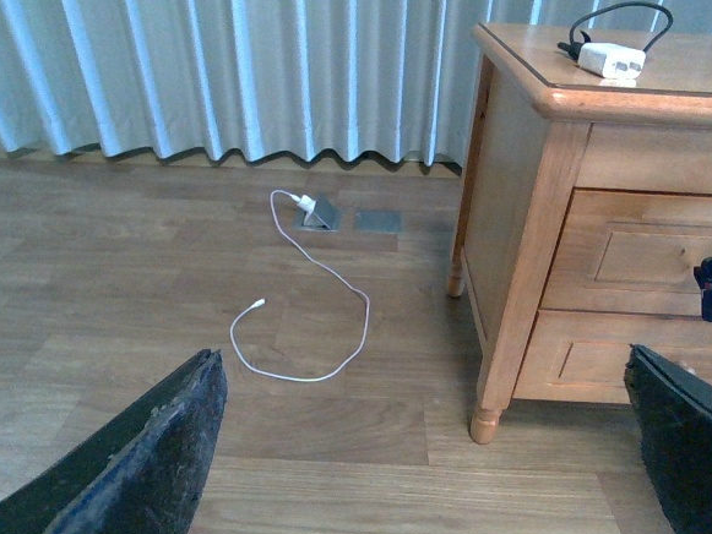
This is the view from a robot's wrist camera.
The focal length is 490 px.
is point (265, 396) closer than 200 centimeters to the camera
yes
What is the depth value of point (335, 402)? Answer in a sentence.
In this image, the depth of point (335, 402) is roughly 78.2 centimeters.
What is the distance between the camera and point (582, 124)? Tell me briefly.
Measured from the camera, point (582, 124) is 42.2 centimeters away.
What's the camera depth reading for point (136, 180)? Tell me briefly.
Point (136, 180) is at a depth of 148.6 centimeters.
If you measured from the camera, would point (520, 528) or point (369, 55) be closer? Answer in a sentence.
Of point (520, 528) and point (369, 55), the lower depth value goes to point (520, 528).
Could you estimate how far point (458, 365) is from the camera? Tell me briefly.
The scene depth at point (458, 365) is 85.1 centimeters.
